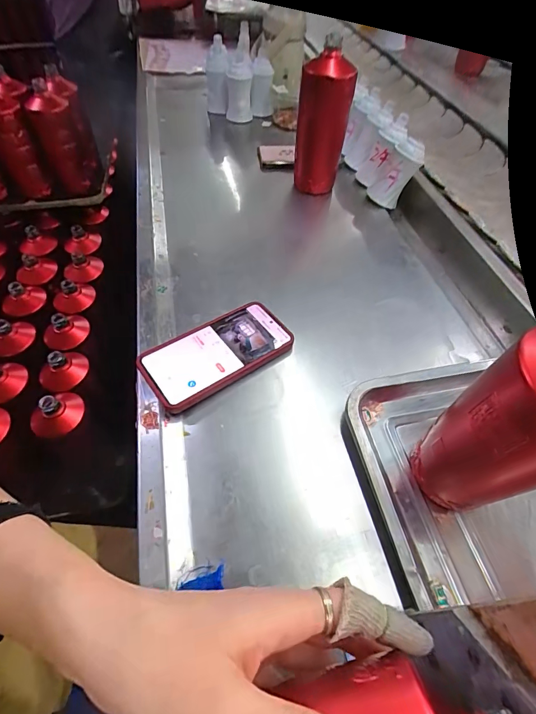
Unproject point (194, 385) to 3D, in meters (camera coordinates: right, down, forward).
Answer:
(-0.077, 0.030, 0.387)

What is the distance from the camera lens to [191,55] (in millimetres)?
1159

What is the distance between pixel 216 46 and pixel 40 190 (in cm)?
55.5

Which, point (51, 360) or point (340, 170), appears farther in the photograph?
point (340, 170)

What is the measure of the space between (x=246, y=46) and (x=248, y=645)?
132.1cm

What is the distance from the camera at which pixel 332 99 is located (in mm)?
573

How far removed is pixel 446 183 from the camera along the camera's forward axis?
2.160 ft

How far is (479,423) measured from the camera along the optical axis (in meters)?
0.268

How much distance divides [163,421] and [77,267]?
1.762ft

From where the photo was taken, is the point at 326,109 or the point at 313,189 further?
the point at 313,189

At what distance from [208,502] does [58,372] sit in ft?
1.362

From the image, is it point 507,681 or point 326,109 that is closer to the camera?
point 507,681

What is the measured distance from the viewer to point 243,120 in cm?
90.6

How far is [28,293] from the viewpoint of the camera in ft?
2.355

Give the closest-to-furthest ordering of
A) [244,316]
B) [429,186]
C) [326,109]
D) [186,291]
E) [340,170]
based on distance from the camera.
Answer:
[244,316] < [326,109] < [429,186] < [340,170] < [186,291]

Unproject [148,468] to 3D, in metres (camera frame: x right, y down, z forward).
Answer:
(-0.111, 0.104, 0.343)

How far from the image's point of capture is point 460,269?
2.106ft

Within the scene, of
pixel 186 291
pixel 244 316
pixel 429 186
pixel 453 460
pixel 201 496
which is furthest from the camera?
pixel 186 291

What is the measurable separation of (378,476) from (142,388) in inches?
9.98

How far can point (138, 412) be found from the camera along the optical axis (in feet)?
1.244

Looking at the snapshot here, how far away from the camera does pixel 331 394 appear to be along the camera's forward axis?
22.33 inches

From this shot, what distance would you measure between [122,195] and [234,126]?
32.9cm

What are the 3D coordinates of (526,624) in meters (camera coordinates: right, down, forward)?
(0.122, 0.126, 0.174)
